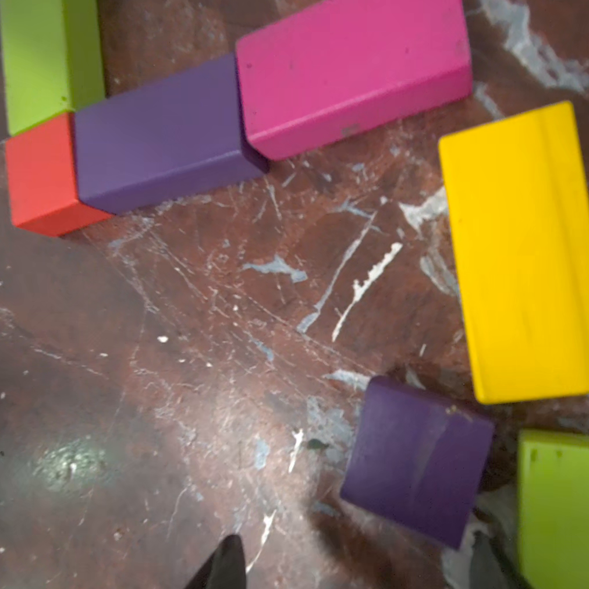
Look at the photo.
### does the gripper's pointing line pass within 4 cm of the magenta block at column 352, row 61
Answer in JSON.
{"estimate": false}

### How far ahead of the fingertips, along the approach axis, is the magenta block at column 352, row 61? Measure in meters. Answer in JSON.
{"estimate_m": 0.055}

